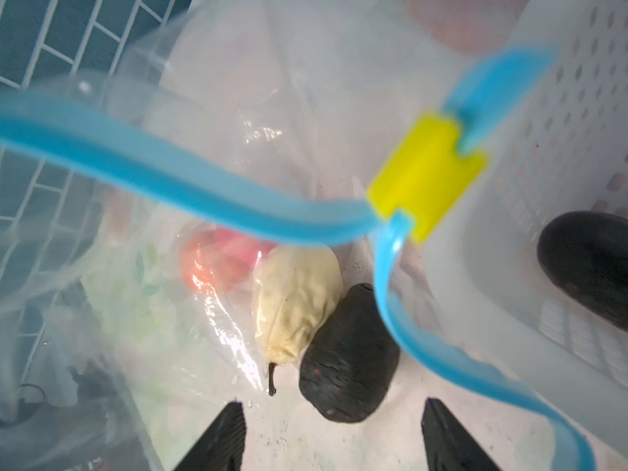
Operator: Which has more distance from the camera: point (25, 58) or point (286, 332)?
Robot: Point (25, 58), it's more distant.
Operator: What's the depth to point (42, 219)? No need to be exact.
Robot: It's roughly 522 millimeters from the lens.
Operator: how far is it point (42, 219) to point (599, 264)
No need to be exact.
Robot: They're about 710 millimeters apart.
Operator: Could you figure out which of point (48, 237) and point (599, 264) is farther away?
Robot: Looks like point (48, 237).
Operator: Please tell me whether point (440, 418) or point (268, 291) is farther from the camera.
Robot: Point (268, 291), I'd say.
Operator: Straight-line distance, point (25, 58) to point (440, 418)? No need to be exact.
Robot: 619 millimeters
